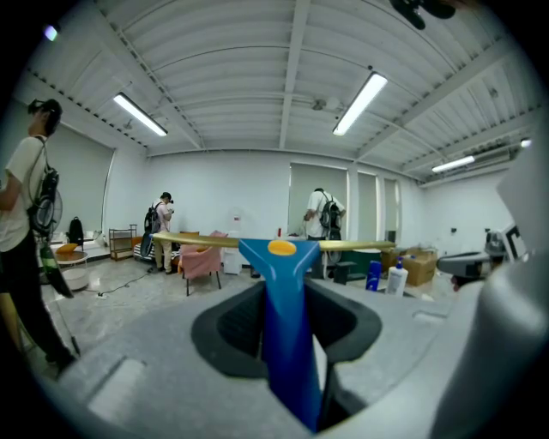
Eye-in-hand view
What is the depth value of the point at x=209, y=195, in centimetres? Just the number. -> 263.9
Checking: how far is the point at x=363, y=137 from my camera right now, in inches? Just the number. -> 82.2
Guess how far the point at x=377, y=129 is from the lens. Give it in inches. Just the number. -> 68.7
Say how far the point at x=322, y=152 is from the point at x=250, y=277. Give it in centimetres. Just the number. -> 299.8
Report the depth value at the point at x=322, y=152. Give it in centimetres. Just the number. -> 262.9
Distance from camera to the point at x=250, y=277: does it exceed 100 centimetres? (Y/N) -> Y
